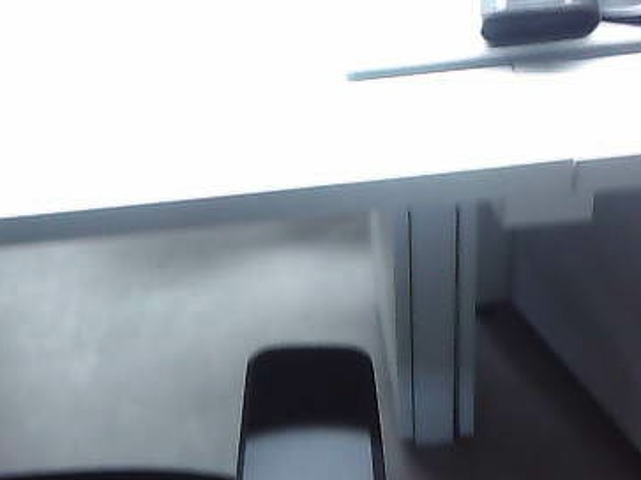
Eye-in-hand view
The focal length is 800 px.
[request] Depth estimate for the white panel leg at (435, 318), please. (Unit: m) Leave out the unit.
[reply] 1.24
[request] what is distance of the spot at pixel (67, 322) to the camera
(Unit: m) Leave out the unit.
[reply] 1.69
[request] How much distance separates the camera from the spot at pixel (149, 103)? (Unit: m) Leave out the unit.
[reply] 0.63
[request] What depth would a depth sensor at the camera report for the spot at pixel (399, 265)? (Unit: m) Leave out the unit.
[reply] 1.19
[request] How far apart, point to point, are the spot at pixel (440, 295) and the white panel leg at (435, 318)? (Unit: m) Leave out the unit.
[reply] 0.04
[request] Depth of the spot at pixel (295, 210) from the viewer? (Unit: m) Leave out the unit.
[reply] 0.50
